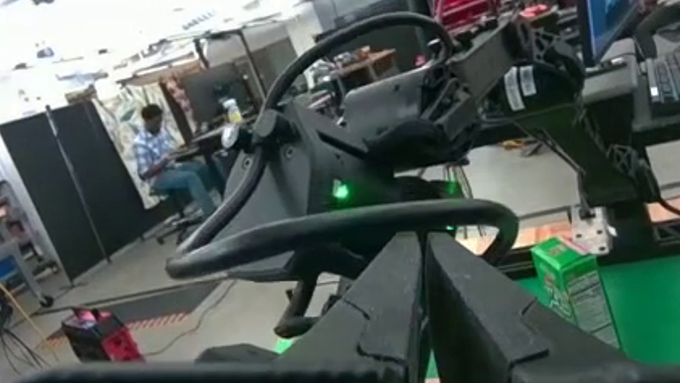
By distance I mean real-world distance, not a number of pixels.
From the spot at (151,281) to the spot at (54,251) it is 1.44 m.
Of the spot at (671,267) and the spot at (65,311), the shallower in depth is the spot at (671,267).
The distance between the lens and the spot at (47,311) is 4.70 m.
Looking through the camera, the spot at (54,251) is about 5.27 m away.
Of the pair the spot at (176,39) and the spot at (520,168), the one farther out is the spot at (176,39).
